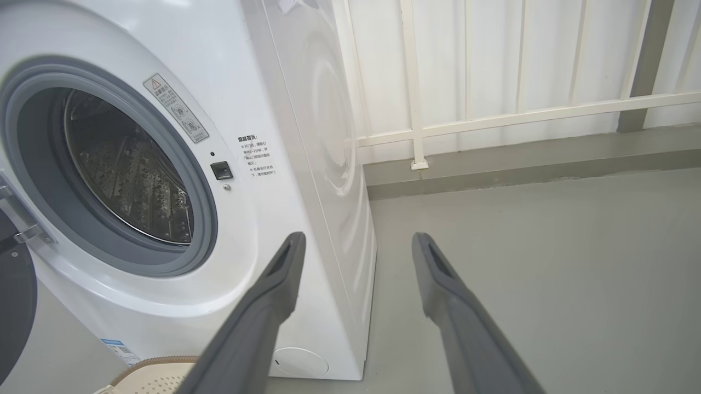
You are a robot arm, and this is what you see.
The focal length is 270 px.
the camera and the surface at x=184, y=18 more than 30cm apart?
Answer:
No.
What distance is the surface at x=173, y=279 from the camera at?
Answer:
42.8cm.
Say the depth of the surface at x=536, y=81.
Answer:
85.4cm.
